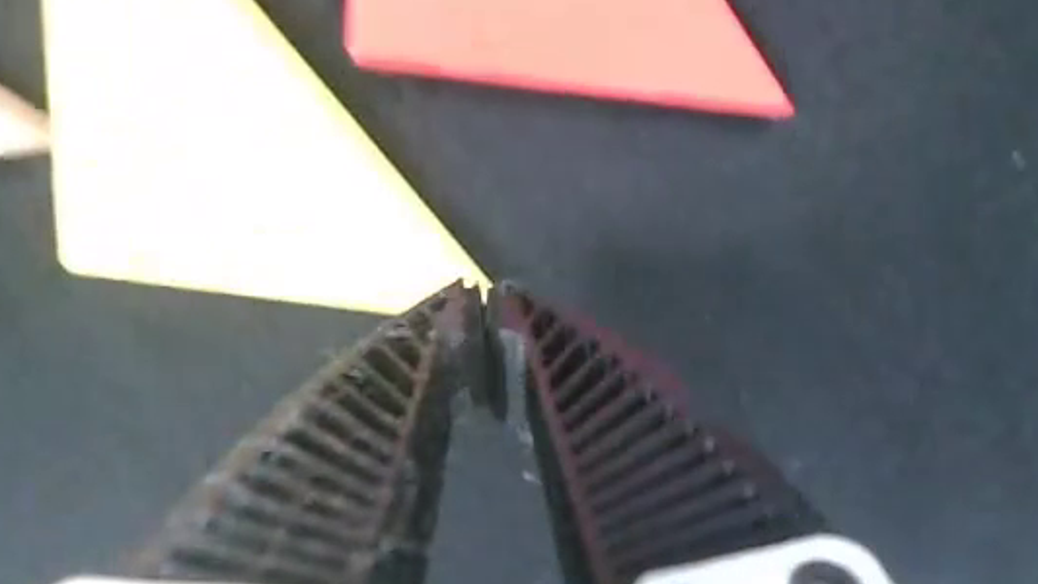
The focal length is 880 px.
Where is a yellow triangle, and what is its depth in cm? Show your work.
Pixel: (211, 168)
Edges: (55, 197), (268, 18)
Apparent span = √((268 − 55)² + (197 − 18)²) = 278 px
Physical span ≈ 4.4 cm
Depth = focal length × physical span / apparent span = 880 × 4.4 / 278 = 13.9 cm
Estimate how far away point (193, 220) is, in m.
0.141
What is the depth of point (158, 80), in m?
0.132
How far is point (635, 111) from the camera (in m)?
0.144
